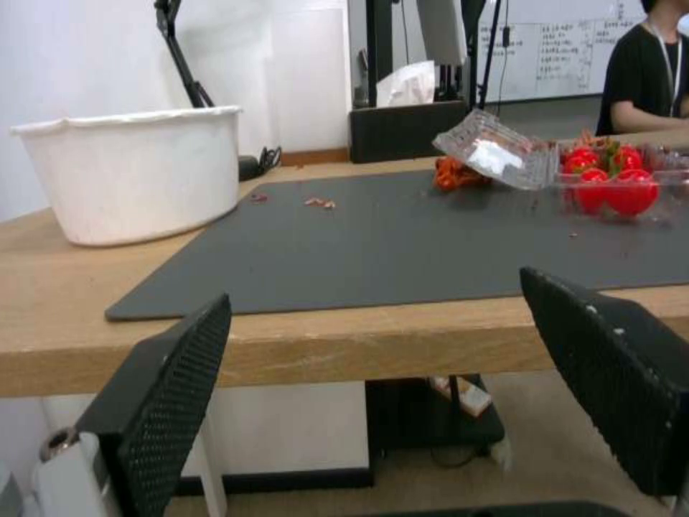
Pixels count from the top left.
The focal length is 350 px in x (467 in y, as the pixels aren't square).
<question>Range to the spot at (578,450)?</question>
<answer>113.9 centimeters</answer>
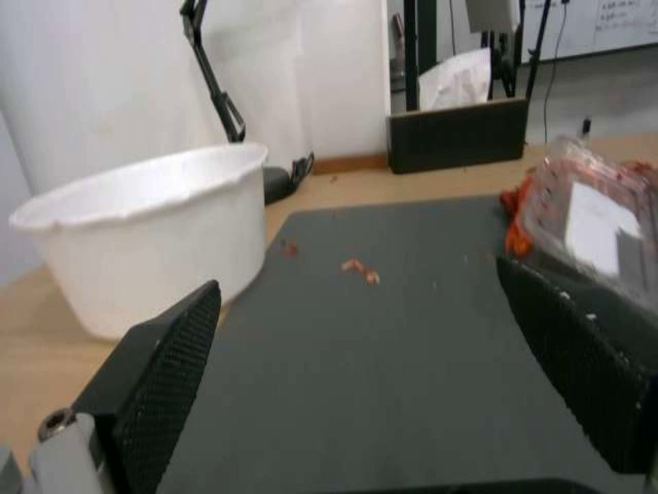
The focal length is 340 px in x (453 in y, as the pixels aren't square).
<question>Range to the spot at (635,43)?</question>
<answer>205.8 centimeters</answer>
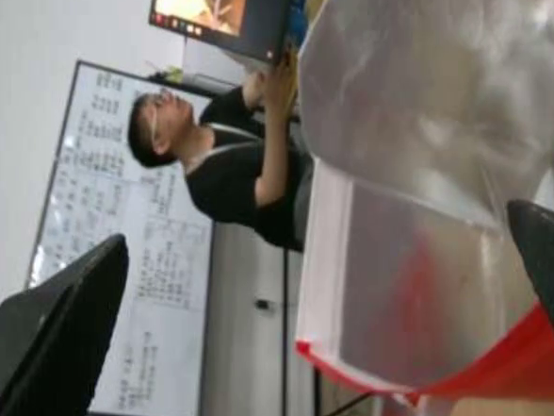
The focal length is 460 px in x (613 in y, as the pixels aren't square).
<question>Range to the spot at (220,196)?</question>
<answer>149.8 centimeters</answer>
